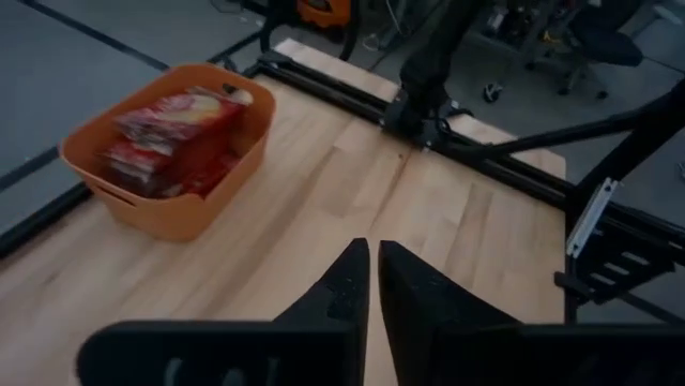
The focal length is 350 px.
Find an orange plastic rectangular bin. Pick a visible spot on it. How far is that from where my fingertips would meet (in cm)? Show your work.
Where the fingertips would meet: at (377, 257), depth ≈ 11.0 cm
Orange plastic rectangular bin: at (174, 219), depth ≈ 43.9 cm
Forward = object depth − fingertip depth = 43.9 − 11.0 = 32.9 cm
Right of the fingertips ≈ -22.6 cm
Down from the fingertips ≈ 1.0 cm
Straight-line distance = √(forward² + right² + down²) = √(32.9² + (-22.6)² + 1.0²) = 39.9 cm
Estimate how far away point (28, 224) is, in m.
0.45
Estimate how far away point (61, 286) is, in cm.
42.1
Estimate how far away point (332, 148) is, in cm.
68.6
